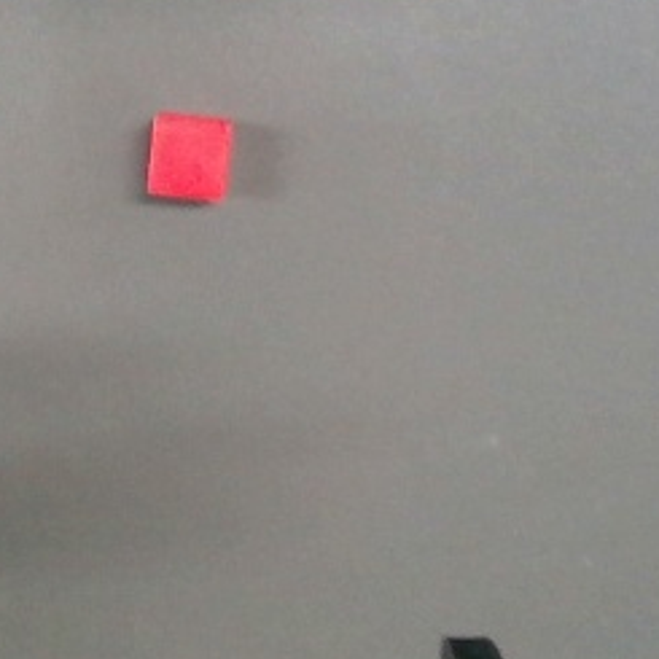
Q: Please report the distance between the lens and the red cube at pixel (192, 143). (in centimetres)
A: 48.3 cm
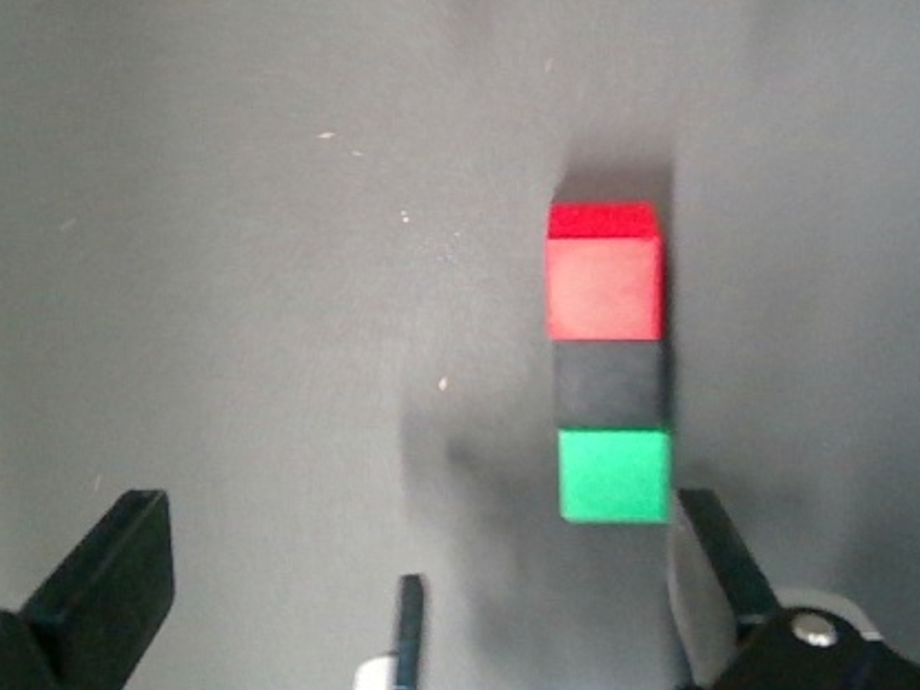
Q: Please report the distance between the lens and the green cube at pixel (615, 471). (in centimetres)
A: 27.3 cm
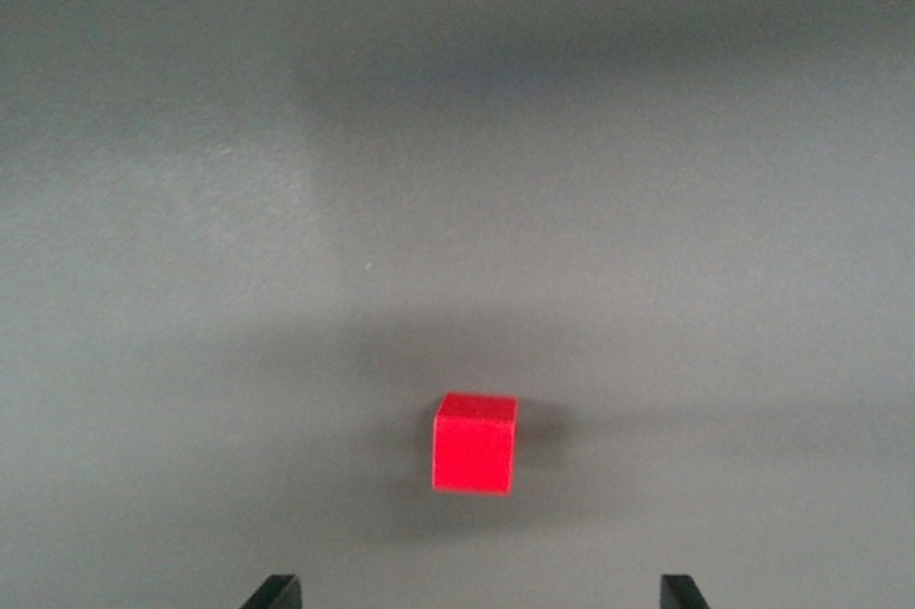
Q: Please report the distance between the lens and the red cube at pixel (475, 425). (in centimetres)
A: 26.4 cm
